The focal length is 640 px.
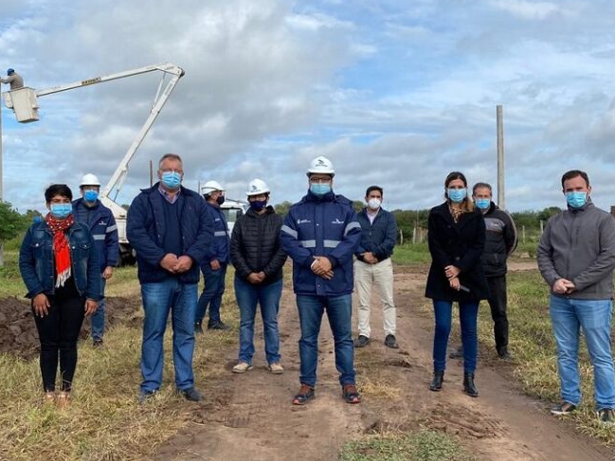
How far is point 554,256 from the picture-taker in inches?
211

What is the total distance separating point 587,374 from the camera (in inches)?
247

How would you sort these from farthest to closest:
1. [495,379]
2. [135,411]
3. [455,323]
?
[455,323]
[495,379]
[135,411]

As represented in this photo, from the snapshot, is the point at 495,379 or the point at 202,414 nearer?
the point at 202,414

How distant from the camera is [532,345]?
7.82m

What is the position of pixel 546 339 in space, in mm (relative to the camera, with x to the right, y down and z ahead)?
(3108, 1418, 8333)

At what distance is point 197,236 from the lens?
569 cm

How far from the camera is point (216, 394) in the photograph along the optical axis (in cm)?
585

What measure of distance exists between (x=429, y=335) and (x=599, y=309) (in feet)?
13.9

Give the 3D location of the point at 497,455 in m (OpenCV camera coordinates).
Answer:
(1.28, 1.52, 4.31)

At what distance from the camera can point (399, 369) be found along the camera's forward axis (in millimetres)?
6818

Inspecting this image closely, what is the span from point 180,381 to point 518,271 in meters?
17.1

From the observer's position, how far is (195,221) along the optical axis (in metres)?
5.69

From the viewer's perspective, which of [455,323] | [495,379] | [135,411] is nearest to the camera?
[135,411]

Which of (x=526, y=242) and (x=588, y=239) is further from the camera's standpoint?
(x=526, y=242)

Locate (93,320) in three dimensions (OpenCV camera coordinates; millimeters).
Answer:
(-2578, 1084, 7760)

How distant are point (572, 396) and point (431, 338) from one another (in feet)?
12.1

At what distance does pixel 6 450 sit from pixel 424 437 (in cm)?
280

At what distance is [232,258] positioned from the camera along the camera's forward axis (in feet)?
22.6

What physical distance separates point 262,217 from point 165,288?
171cm

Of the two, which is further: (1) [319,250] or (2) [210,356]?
(2) [210,356]

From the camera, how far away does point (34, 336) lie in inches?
322

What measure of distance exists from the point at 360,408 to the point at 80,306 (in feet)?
8.13
